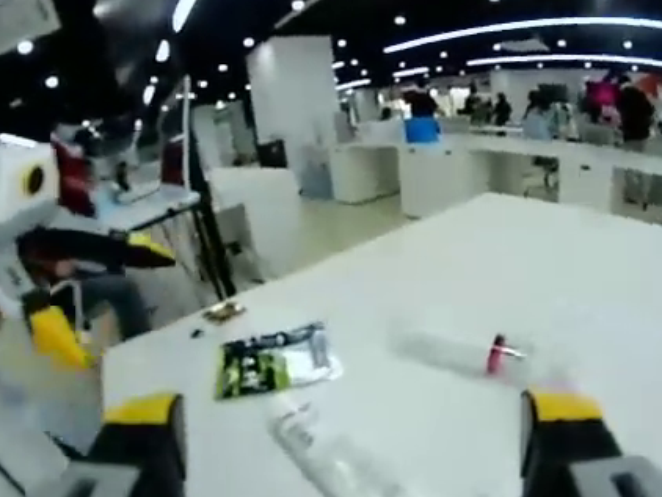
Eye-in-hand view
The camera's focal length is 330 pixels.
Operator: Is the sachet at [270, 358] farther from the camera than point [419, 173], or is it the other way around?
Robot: Point [419, 173].
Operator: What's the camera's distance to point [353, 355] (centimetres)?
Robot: Around 39.9 cm.
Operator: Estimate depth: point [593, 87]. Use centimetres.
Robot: Around 294.4 cm.
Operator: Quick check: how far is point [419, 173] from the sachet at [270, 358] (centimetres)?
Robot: Around 266.7 cm.
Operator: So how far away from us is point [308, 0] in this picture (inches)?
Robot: Around 121.7 in.
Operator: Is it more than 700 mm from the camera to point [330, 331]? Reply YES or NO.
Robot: NO.
